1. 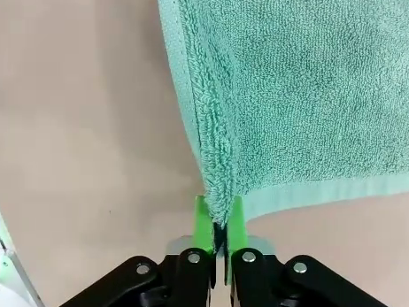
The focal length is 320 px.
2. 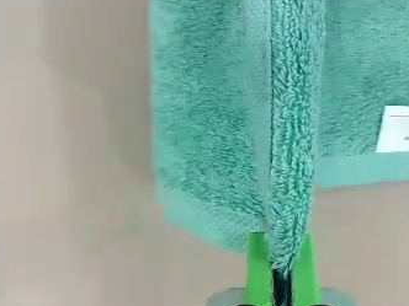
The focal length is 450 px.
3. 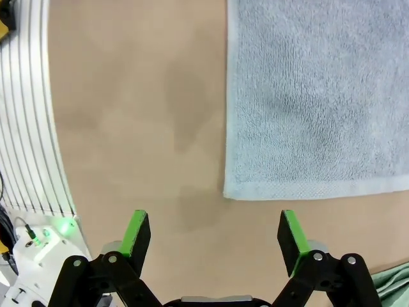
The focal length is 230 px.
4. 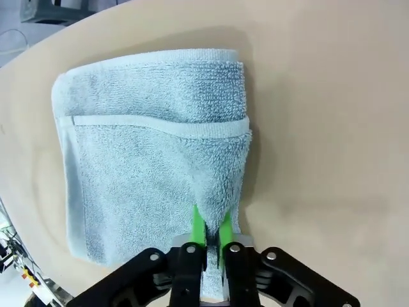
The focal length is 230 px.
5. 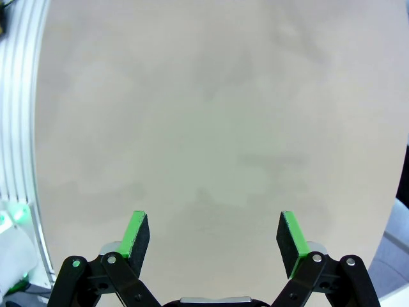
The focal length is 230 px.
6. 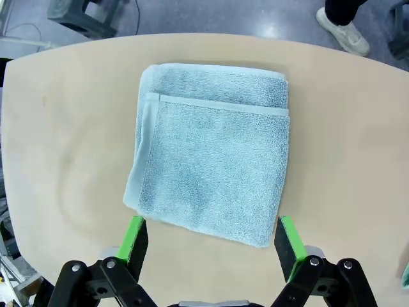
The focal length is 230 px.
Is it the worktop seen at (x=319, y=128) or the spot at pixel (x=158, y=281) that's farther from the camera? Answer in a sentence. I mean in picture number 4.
Of the worktop seen at (x=319, y=128) and the spot at pixel (x=158, y=281), the more distant from the viewpoint is the worktop seen at (x=319, y=128).

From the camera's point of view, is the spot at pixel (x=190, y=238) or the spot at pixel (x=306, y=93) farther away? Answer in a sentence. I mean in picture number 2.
Comparing how far the spot at pixel (x=306, y=93) and the spot at pixel (x=190, y=238) are from the camera, the farther is the spot at pixel (x=190, y=238).

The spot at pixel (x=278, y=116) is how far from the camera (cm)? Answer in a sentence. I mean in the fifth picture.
The camera is separated from the spot at pixel (x=278, y=116) by 27 cm.

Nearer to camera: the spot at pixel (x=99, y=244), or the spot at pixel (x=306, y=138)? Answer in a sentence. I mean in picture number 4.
Between the spot at pixel (x=99, y=244) and the spot at pixel (x=306, y=138), the one that comes first in depth is the spot at pixel (x=306, y=138).

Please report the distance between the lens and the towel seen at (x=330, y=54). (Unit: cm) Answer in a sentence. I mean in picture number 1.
The range from the camera to the towel seen at (x=330, y=54) is 16 cm.

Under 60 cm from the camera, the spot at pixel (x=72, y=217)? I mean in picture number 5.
Yes

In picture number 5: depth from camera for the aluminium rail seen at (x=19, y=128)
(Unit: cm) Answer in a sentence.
The estimated depth of the aluminium rail seen at (x=19, y=128) from the camera is 36 cm.

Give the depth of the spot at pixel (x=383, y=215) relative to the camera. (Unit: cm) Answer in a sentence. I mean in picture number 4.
In camera coordinates, the spot at pixel (x=383, y=215) has a depth of 12 cm.

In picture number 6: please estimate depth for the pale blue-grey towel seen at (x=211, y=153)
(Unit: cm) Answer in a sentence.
The pale blue-grey towel seen at (x=211, y=153) is at a depth of 26 cm.

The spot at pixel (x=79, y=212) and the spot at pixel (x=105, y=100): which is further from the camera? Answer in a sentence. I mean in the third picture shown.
For the spot at pixel (x=79, y=212) versus the spot at pixel (x=105, y=100), the deeper object is the spot at pixel (x=79, y=212).

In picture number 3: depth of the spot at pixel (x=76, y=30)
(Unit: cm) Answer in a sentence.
Along the camera's viewing axis, the spot at pixel (x=76, y=30) is 15 cm out.

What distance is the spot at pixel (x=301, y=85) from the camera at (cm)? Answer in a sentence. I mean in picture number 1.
The distance from the camera to the spot at pixel (x=301, y=85) is 17 cm.

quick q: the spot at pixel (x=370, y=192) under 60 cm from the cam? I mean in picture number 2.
Yes

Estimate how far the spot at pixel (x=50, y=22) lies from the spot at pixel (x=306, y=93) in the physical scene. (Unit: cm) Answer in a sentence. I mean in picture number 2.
The distance separating the spot at pixel (x=306, y=93) and the spot at pixel (x=50, y=22) is roughly 14 cm.

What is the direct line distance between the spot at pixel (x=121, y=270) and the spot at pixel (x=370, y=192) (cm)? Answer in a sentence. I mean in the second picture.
Measured point to point, the spot at pixel (x=121, y=270) and the spot at pixel (x=370, y=192) are 15 cm apart.

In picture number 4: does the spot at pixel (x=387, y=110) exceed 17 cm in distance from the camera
No

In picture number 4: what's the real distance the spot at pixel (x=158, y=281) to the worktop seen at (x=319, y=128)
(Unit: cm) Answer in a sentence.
Going straight from the spot at pixel (x=158, y=281) to the worktop seen at (x=319, y=128) covers 12 cm.

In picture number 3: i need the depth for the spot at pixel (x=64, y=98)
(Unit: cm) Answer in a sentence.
In camera coordinates, the spot at pixel (x=64, y=98) has a depth of 17 cm.

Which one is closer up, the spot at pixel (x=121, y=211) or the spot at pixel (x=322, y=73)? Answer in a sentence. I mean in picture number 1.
Between the spot at pixel (x=121, y=211) and the spot at pixel (x=322, y=73), the one closer to the camera is the spot at pixel (x=322, y=73).

